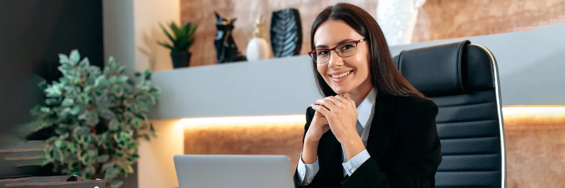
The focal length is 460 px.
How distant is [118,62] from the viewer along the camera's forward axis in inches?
115

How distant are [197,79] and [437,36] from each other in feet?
4.40

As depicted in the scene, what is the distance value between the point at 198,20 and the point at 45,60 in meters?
1.00

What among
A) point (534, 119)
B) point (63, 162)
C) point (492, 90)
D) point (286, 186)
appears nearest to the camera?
point (286, 186)

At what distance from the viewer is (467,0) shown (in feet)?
7.28

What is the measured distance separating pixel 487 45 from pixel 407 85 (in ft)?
2.44

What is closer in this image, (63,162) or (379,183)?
(379,183)

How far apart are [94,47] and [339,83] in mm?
2256

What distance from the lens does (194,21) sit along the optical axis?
3.17 meters

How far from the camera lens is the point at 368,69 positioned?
3.91 feet

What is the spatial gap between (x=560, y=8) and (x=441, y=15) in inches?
20.5

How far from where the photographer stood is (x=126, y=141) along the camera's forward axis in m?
2.55

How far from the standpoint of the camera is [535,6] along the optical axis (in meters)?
2.03

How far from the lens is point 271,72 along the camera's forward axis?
93.8 inches

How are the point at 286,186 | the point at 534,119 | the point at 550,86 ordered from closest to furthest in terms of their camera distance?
the point at 286,186 → the point at 550,86 → the point at 534,119

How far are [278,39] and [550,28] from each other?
140 cm

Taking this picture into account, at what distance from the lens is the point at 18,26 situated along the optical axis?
253cm

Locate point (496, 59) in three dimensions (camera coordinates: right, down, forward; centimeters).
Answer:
(82, -13, 175)

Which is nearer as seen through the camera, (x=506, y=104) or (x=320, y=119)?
(x=320, y=119)

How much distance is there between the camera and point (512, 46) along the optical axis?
1717mm

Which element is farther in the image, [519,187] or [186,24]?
[186,24]

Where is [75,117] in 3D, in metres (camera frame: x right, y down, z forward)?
(-1.12, 0.13, 2.47)

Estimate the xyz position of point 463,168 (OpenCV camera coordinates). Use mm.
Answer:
(558, 231, 1404)
